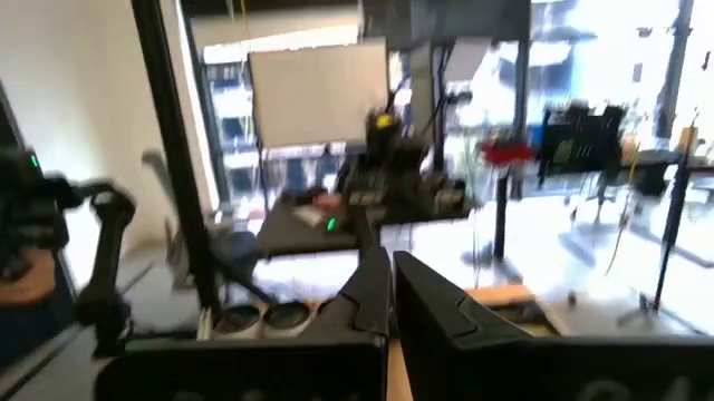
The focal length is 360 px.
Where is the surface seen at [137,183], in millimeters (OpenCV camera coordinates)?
(-2024, -151, 3209)

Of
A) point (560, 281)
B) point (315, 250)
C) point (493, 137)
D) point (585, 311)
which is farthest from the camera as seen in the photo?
point (493, 137)

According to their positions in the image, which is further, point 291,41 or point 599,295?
point 291,41

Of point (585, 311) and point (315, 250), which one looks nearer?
point (315, 250)

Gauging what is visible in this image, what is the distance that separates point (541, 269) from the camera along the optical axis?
2.755 metres

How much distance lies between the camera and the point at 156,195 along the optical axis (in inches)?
134.76

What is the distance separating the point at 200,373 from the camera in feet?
0.116

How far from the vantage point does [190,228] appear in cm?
71.4

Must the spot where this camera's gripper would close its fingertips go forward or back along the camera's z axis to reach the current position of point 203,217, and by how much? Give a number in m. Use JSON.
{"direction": "forward", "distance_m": 0.606}

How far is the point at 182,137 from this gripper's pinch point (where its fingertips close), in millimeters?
670

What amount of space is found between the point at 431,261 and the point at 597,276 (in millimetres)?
1195

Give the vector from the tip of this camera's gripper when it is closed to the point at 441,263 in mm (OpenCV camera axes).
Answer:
(613, 494, 2813)

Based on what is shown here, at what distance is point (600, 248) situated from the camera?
2.967 meters

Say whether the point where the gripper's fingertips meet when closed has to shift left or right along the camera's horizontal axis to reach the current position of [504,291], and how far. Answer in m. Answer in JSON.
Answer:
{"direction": "right", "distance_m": 0.360}

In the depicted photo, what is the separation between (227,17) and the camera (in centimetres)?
322.8

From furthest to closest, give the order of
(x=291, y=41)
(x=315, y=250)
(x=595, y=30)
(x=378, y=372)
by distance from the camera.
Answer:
(x=595, y=30)
(x=291, y=41)
(x=315, y=250)
(x=378, y=372)

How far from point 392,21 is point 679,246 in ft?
10.132

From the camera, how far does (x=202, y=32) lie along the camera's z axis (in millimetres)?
3245

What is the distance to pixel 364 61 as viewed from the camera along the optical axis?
3211 mm

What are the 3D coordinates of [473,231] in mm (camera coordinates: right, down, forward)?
(1042, 296, 3440)

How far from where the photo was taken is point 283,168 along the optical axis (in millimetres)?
3639

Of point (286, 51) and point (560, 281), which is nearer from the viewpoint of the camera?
point (560, 281)

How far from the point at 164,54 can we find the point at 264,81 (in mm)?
2693

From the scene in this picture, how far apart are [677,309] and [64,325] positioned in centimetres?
394.1

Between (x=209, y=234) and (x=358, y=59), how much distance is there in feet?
9.200

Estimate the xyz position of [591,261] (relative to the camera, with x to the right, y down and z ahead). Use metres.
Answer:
(1.780, 0.479, 2.804)

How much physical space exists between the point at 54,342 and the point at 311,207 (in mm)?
2063
